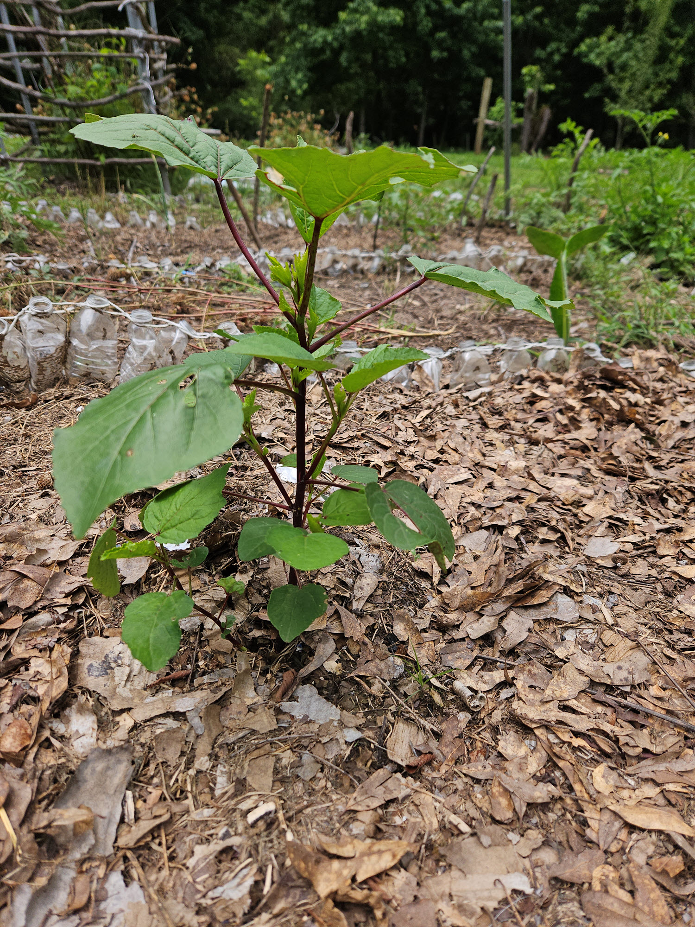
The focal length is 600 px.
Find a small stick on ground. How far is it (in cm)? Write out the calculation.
Position in the image: (473, 186)
Edges: (460, 226), (493, 144)
Apparent size = sqrt((493 - 460)^2 + (226 - 144)^2) = 88 px
Real size: about 35.6 cm
Distance from the camera = focal length * real size / apparent size = 600 * 35.6 / 88 = 242.7 cm
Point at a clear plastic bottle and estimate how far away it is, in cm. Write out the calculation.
Position in the image: (43, 342)
Edges: (40, 295), (47, 388)
Apparent size = sqrt((47 - 40)^2 + (388 - 295)^2) = 93 px
Real size: about 16.6 cm
Distance from the camera = focal length * real size / apparent size = 600 * 16.6 / 93 = 107.1 cm
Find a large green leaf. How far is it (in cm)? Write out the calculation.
Position in the image: (348, 173)
Edges: (261, 179), (474, 168)
Apparent size = sqrt((474 - 261)^2 + (179 - 168)^2) = 213 px
Real size: about 18.9 cm
Distance from the camera = focal length * real size / apparent size = 600 * 18.9 / 213 = 53.2 cm
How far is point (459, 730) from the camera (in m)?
0.67
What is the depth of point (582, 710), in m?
0.69
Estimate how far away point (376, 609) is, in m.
0.77
